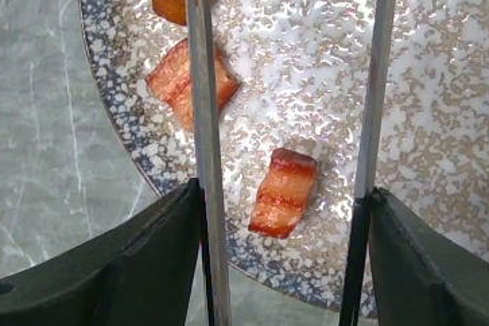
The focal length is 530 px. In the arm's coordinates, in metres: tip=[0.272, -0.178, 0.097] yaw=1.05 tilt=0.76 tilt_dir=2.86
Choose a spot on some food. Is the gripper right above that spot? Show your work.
Food: at (290, 178)
Spot straight below the gripper: (334, 149)
Offset right in the image ≈ -0.015 m
Offset up in the image ≈ -0.010 m
Image right, in the arm's axes = (cos(yaw), sin(yaw)) = (cos(1.05), sin(1.05)) = (0.498, 0.867)
Image up, in the arm's axes = (-sin(yaw), cos(yaw)) = (-0.867, 0.498)
Move = offset right * image right + offset up * image up = -0.015 * (0.498, 0.867) + (-0.010) * (-0.867, 0.498) = (0.001, -0.018) m
Goal = tip + move = (0.272, -0.178) + (0.001, -0.018) = (0.273, -0.196) m
Length of the move = sqrt(0.001^2 + (-0.018)^2) = 0.018 m
Lined up (within 0.02 m)? 0.018 < 0.02, so yes
